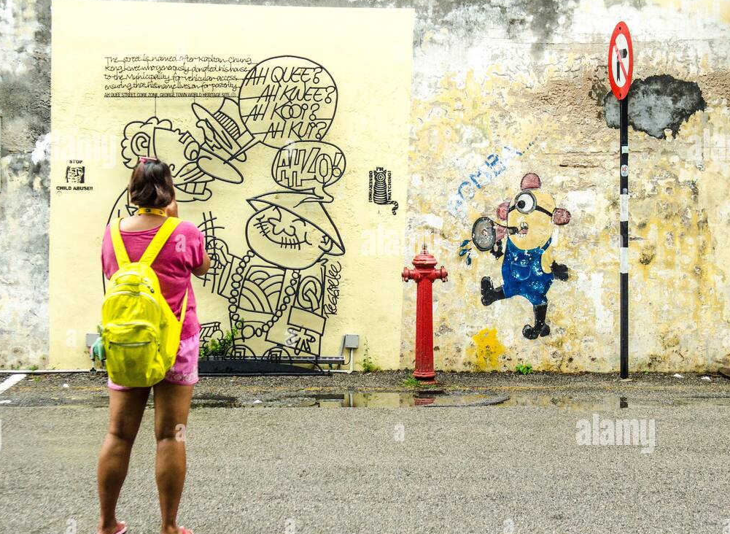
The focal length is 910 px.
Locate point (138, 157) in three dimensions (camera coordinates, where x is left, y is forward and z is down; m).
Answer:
(2.10, 8.56, -1.02)

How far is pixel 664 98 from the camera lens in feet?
28.4

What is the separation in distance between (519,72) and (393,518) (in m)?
5.27

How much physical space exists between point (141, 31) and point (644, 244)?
514cm

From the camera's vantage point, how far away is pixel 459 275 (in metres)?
8.71

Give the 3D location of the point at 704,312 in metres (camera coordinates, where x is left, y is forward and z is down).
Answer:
(-3.28, 8.72, 0.44)

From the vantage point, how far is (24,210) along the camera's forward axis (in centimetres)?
858

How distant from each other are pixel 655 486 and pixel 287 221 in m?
4.58

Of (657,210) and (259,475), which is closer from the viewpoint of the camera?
(259,475)

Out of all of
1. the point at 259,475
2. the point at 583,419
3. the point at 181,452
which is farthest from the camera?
the point at 583,419

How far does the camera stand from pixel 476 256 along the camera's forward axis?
8701 millimetres

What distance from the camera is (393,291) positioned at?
344 inches

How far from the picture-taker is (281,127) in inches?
341

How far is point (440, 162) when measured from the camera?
8687mm

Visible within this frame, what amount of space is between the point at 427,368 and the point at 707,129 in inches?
140

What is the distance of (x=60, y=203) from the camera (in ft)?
28.2

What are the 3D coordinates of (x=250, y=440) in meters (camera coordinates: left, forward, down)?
(0.78, 6.24, 1.19)

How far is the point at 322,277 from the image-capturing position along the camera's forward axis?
28.5 ft

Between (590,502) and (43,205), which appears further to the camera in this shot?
(43,205)

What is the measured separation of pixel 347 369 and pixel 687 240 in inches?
138

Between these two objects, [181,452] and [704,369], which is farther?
[704,369]

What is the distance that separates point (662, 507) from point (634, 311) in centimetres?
414

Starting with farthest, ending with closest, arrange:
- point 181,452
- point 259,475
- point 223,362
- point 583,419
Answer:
1. point 223,362
2. point 583,419
3. point 259,475
4. point 181,452
